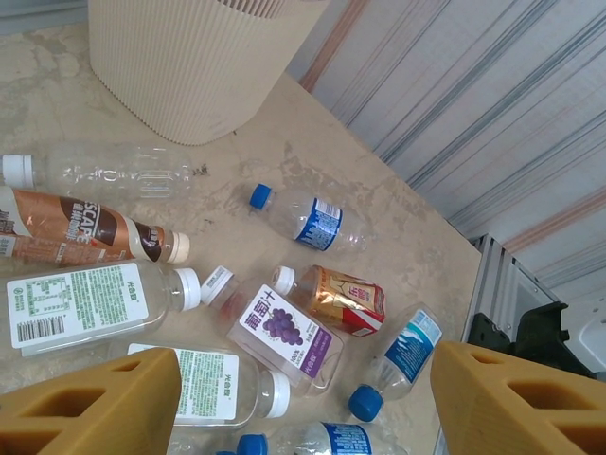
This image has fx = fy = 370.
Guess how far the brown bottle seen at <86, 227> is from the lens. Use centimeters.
Roughly 30.9 centimeters from the viewpoint.
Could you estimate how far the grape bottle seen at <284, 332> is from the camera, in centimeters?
Depth: 36.5 centimeters.
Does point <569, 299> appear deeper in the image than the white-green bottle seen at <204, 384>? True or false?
True
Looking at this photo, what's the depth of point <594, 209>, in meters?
Maybe 0.623 meters.
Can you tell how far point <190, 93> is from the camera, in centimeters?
I'd estimate 41.3 centimeters.
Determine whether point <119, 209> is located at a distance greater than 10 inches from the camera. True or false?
True
